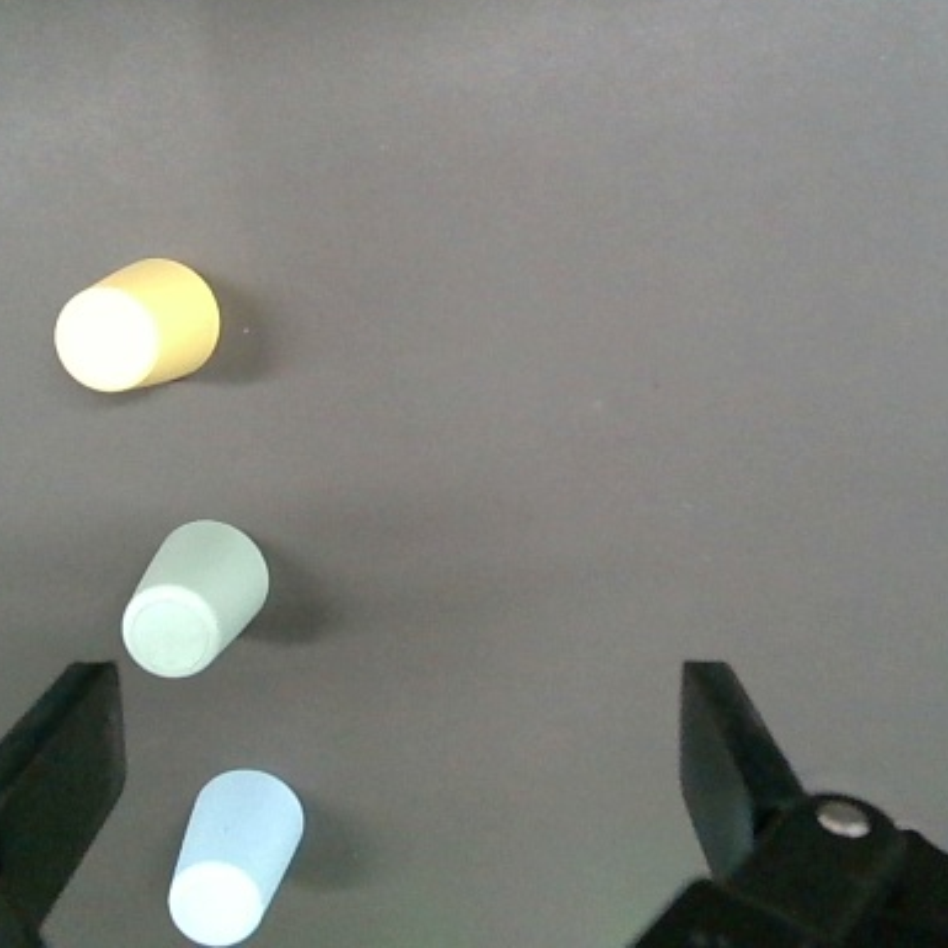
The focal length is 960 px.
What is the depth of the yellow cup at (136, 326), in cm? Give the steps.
True size ~ 6.4 cm
Edges: (111, 275), (163, 380)
Apparent size = sqrt((163 - 111)**2 + (380 - 275)**2) = 117 px
Depth = focal length * true size / apparent size = 960 * 6.4 / 117 = 52.5 cm
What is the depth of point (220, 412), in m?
0.60
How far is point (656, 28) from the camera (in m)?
0.55
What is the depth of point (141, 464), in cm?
61.0
